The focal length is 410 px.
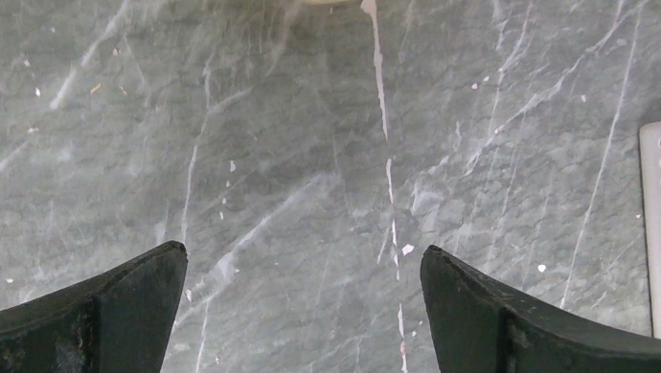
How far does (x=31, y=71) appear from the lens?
0.22 m

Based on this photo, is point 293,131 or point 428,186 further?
point 428,186

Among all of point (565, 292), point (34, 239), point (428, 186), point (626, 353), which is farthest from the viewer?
point (565, 292)

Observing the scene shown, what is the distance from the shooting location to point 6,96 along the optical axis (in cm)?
21.6

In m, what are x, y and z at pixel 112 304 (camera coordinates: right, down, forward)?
(-0.051, 0.028, 0.095)

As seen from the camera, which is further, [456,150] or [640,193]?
[640,193]

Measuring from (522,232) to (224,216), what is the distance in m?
0.21

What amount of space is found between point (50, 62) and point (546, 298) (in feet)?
1.20

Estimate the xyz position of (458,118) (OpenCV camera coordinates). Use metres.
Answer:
(0.088, -0.047, 0.289)

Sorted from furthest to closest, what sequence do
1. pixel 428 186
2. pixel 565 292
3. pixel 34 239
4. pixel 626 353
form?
pixel 565 292 → pixel 428 186 → pixel 34 239 → pixel 626 353

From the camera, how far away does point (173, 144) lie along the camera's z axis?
0.787 feet

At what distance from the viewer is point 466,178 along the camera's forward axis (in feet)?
0.96

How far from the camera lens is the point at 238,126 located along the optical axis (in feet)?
0.82

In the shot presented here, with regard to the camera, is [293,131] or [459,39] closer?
[293,131]

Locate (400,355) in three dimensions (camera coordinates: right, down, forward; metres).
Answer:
(0.049, 0.118, 0.285)

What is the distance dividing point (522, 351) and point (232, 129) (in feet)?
0.68

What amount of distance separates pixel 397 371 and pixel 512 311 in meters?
0.23

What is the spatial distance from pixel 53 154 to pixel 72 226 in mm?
41

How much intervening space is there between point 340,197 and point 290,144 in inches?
1.83

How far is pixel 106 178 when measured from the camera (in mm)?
231

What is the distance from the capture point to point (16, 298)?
0.22m

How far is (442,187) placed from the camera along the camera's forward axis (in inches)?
11.33

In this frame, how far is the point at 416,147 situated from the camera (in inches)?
11.07
